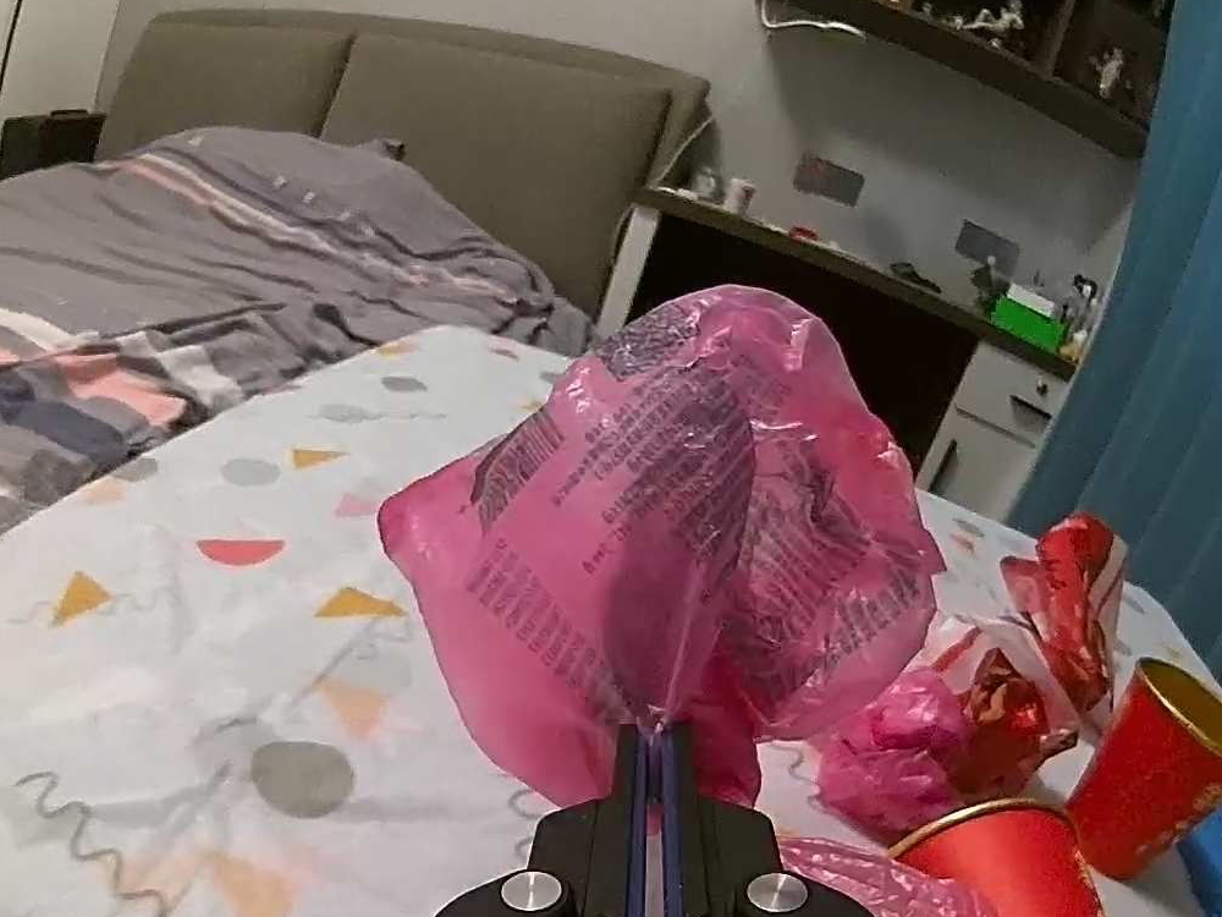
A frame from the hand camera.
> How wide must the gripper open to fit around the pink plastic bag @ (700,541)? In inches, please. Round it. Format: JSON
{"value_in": 4}
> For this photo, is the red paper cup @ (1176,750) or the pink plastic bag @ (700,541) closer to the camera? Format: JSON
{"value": "pink plastic bag"}
